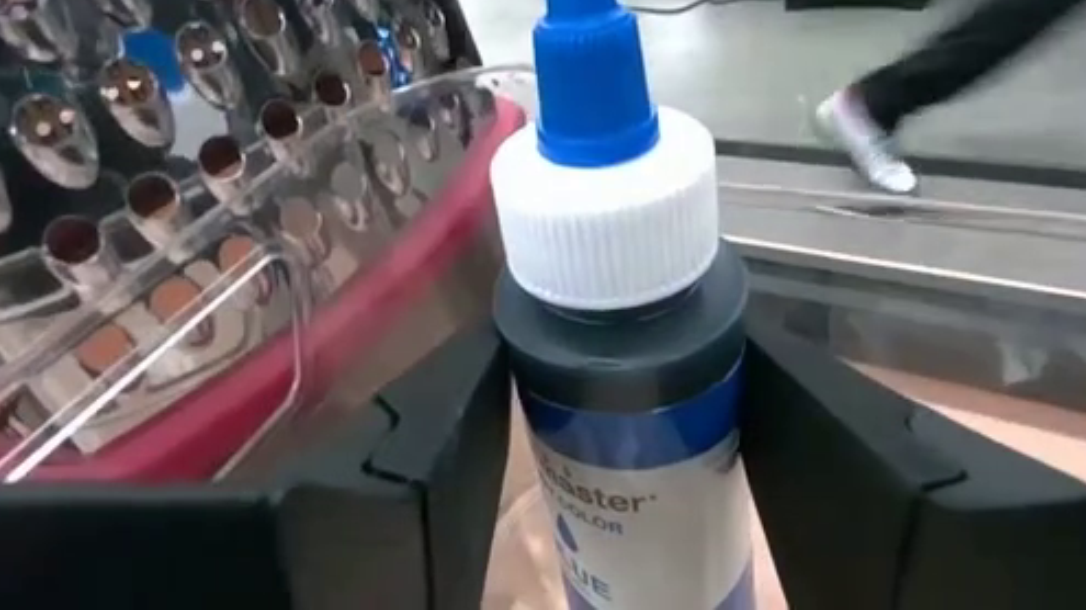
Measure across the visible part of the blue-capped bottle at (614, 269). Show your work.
True size ≈ 3.0 cm
Edges: (506, 273), (743, 266)
Size in pixels = √((743 − 506)² + (273 − 266)²) = 237 px
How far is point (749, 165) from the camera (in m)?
2.010
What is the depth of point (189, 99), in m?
0.117
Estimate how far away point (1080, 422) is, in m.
0.168
